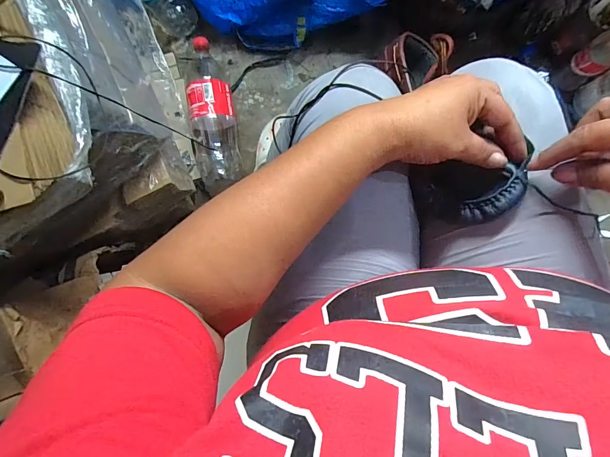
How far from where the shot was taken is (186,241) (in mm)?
223

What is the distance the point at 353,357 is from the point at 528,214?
9.42 inches

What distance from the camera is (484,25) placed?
71.0 cm

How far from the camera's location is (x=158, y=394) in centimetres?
16.4

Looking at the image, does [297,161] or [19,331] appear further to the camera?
[19,331]

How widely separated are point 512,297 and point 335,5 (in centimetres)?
65.3

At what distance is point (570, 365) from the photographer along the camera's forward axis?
0.144 metres

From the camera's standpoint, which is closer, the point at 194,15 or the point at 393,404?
the point at 393,404

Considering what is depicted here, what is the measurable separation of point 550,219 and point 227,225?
10.58 inches

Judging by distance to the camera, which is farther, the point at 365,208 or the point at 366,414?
the point at 365,208

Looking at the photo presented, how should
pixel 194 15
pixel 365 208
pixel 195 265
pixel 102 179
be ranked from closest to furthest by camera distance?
pixel 195 265 < pixel 365 208 < pixel 102 179 < pixel 194 15

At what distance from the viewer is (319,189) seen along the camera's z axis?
24.4cm

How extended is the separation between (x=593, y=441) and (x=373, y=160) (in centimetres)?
19.1

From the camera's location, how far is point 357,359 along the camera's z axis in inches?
5.96

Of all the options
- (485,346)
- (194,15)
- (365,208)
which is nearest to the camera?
(485,346)

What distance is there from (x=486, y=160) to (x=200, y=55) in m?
0.661

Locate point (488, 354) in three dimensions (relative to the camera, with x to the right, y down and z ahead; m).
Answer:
(0.080, 0.055, 0.155)

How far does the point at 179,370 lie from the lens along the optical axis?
0.589 feet

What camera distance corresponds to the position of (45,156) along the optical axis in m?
0.349

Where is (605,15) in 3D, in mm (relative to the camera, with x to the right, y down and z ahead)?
(488, -346, 579)

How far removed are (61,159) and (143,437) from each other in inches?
12.72

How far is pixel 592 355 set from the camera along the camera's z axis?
147 mm

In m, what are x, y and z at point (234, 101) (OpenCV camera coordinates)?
(-0.154, -0.280, 0.784)
